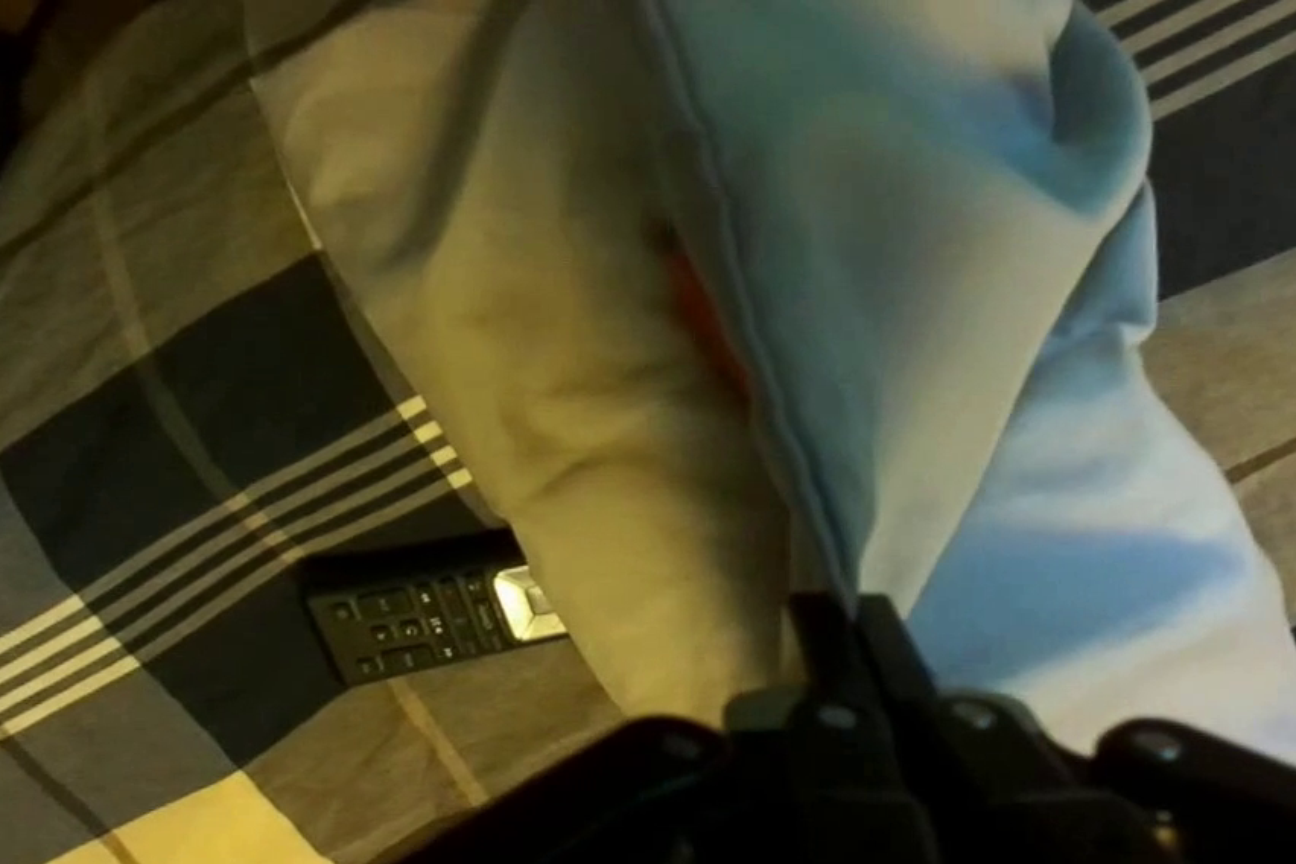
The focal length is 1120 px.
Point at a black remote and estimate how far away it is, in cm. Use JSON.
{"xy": [416, 618], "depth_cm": 42.3}
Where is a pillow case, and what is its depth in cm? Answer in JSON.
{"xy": [986, 303], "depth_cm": 17.8}
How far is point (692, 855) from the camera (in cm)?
12.1
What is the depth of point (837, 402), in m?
0.170
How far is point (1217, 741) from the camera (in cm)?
12.1
